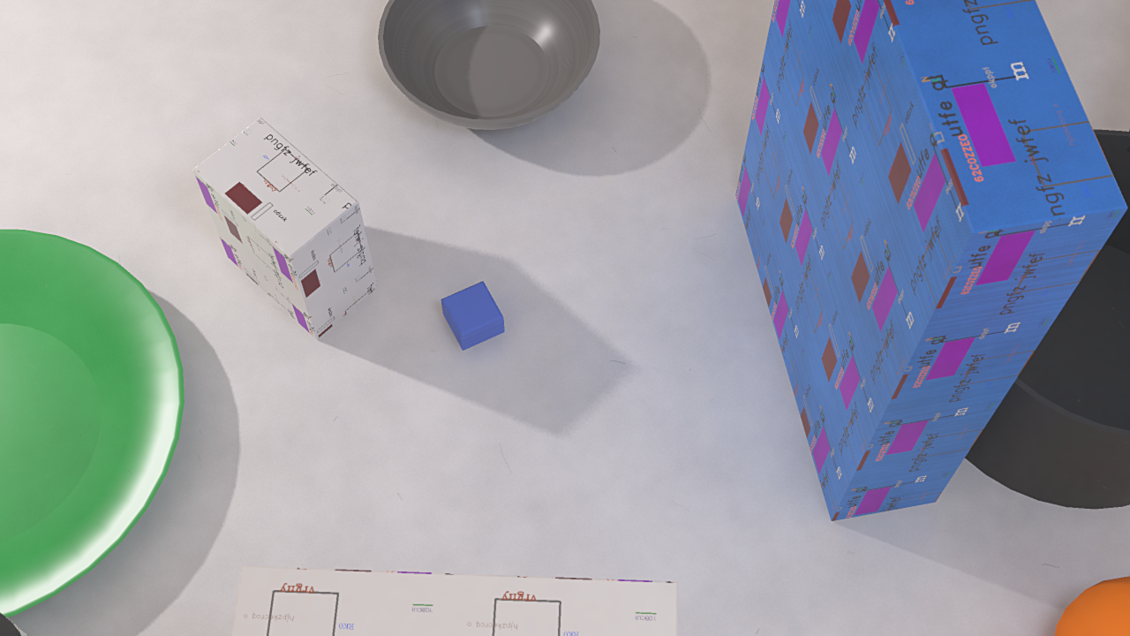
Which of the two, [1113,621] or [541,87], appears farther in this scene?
[541,87]

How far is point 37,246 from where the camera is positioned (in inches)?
30.33

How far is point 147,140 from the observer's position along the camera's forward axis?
2.722 ft

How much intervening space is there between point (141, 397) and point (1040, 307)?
0.447 meters

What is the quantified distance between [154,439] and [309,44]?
10.74 inches

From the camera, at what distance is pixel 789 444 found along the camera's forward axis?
2.431 ft

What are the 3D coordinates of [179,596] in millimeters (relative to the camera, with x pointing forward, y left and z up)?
(701, 189, -137)

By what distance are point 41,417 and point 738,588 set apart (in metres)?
0.369

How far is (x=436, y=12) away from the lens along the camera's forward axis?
0.855 metres

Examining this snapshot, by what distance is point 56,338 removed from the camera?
764 millimetres

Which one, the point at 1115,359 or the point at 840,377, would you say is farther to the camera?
the point at 1115,359

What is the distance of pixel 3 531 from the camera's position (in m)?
0.712

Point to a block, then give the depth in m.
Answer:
(472, 315), 0.754 m

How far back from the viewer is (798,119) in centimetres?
65.9

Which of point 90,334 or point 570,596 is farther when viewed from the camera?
point 90,334

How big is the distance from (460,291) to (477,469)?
0.319 ft

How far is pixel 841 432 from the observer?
674 millimetres

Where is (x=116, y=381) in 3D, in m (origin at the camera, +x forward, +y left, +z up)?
(0.747, 0.235, -0.033)
